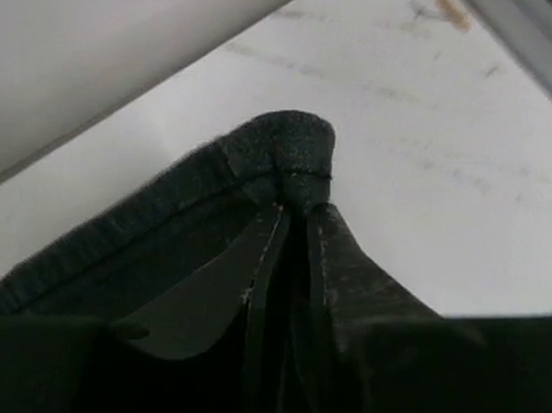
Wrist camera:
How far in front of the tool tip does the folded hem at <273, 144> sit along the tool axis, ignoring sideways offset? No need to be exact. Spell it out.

one centimetre

